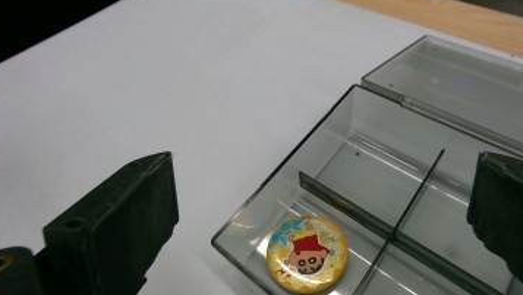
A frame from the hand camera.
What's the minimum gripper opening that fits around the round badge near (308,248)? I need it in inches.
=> 1.7 in
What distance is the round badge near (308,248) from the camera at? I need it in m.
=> 0.171 m
